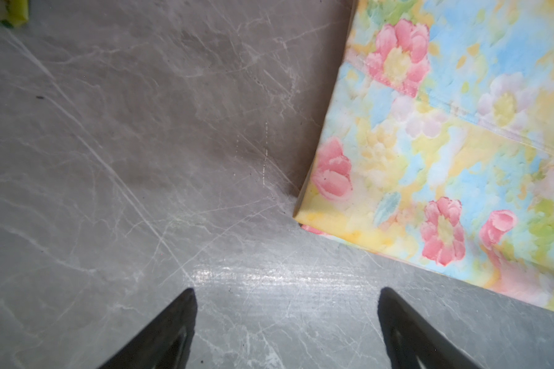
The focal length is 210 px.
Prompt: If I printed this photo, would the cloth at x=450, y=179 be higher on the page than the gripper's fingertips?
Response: yes

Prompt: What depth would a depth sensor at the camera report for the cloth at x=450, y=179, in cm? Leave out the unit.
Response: 15.4

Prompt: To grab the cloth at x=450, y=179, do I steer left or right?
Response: right

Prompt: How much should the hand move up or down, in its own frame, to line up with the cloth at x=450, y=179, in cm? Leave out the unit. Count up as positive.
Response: +2.0

